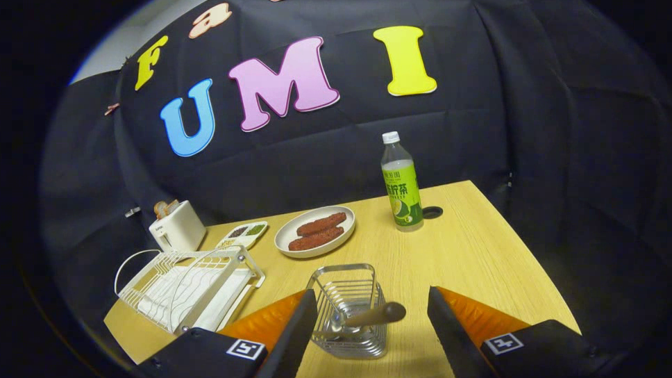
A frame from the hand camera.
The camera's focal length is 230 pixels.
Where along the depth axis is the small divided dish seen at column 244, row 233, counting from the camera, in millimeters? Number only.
656
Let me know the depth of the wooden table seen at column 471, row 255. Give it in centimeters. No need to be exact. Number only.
29
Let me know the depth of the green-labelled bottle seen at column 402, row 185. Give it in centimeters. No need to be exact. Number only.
39
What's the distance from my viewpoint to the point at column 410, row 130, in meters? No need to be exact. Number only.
0.66
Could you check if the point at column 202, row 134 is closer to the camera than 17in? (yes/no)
no
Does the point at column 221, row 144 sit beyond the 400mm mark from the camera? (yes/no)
yes
